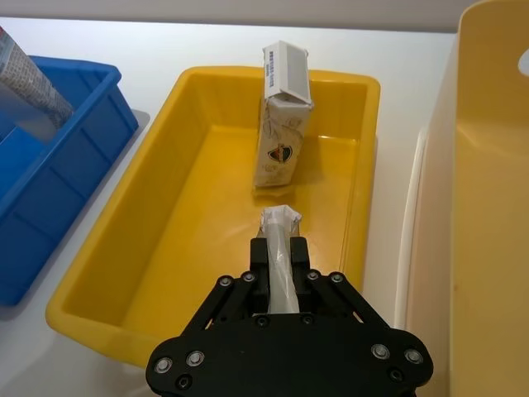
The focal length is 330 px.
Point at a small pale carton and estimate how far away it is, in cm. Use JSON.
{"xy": [287, 102], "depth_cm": 21.8}
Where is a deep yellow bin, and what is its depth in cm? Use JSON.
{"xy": [175, 227], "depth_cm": 29.4}
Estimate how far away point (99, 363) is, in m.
0.246
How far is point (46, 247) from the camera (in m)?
0.291
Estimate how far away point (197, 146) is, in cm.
33.5
